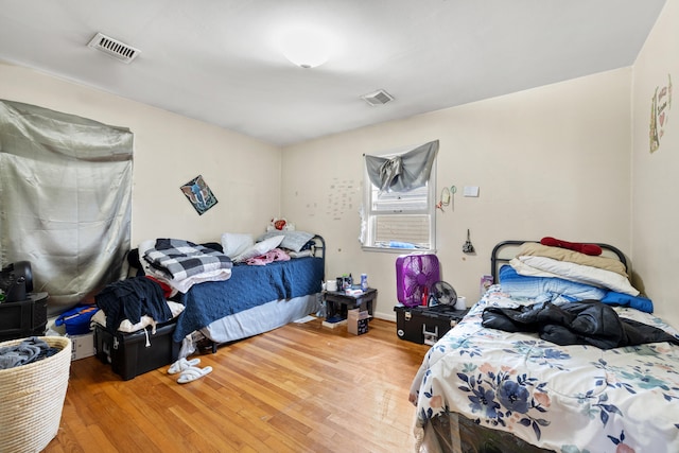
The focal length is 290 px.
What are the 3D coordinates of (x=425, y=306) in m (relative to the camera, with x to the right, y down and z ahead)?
(0.88, 0.81, 2.91)

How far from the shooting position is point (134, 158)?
2885 millimetres

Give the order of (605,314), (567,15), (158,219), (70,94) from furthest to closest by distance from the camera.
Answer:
(158,219) > (70,94) > (567,15) > (605,314)

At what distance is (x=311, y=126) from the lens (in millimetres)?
3613

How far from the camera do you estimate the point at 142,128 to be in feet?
9.69

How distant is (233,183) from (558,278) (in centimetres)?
361

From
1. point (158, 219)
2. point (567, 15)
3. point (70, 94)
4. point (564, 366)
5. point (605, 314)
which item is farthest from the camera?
point (158, 219)

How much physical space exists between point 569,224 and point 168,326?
3.45 m

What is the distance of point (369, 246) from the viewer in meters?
3.59

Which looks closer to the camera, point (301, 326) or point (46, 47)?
point (46, 47)

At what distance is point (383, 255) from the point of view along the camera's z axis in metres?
3.49

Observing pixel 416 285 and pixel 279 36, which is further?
pixel 416 285

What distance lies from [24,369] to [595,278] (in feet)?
10.7

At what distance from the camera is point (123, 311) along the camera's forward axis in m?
2.08

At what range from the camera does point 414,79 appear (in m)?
2.45

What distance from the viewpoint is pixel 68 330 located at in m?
2.35

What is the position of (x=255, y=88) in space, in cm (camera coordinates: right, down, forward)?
(-77, -126, 262)

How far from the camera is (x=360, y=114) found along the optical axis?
3207mm

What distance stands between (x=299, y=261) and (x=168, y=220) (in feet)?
5.05

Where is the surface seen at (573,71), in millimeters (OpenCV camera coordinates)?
(1879, -1244, 2303)

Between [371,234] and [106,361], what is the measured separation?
111 inches

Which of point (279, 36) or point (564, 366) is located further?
point (279, 36)

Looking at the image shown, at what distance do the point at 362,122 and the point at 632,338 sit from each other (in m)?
3.00
